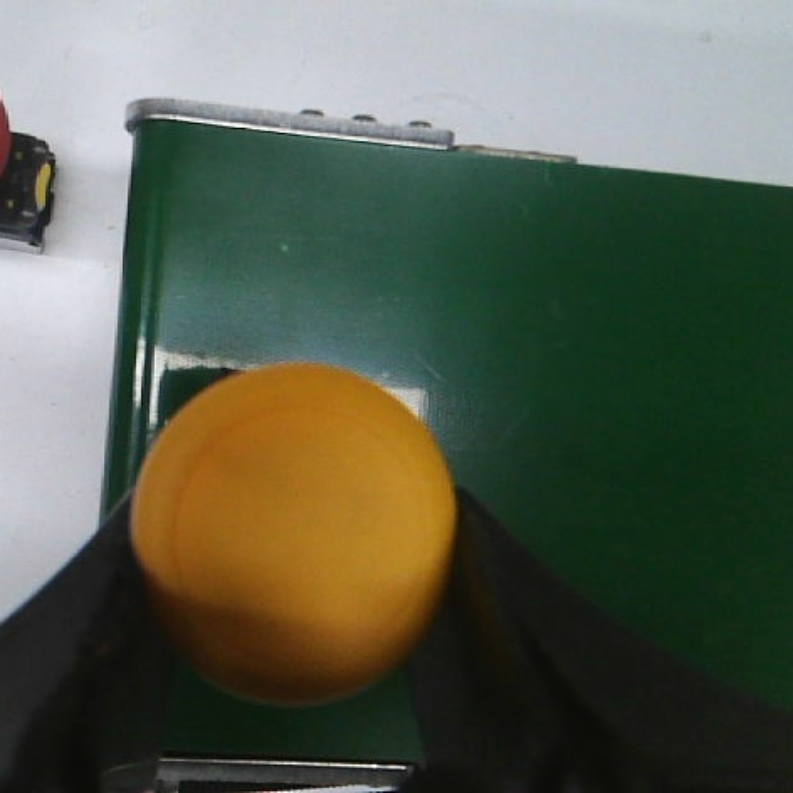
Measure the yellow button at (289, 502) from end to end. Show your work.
Physical span ≈ 4.3 cm
Edge pixels: (246, 373), (352, 692)
Span in pixels = √((352 - 246)² + (692 - 373)²) = 336 px
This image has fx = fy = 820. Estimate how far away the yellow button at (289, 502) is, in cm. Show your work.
Depth = focal length · physical span / span in pixels = 820 · 4.3 / 336 = 10.5 cm
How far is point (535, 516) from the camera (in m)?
0.206
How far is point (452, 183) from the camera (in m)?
0.208
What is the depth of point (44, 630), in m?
0.081
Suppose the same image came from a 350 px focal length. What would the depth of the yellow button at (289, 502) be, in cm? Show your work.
Depth = focal length · physical span / span in pixels = 350 · 4.3 / 336 = 4.5 cm
